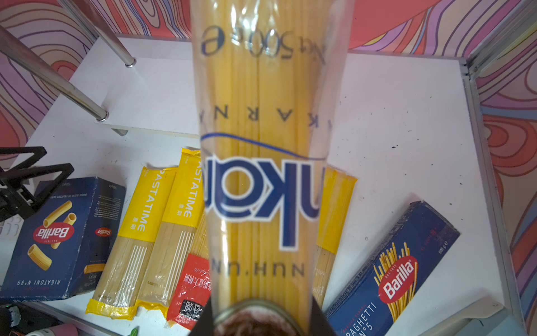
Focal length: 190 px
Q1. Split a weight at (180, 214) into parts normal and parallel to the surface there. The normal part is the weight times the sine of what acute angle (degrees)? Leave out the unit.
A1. 87

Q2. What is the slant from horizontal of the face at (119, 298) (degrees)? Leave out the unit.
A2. 7

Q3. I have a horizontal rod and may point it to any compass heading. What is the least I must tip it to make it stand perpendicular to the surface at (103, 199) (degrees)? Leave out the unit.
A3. 6

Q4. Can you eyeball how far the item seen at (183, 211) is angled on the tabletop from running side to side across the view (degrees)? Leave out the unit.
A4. 82

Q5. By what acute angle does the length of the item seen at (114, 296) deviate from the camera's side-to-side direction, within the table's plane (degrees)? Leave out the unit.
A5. 83

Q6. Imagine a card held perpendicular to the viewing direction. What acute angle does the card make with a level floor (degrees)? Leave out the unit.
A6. 22

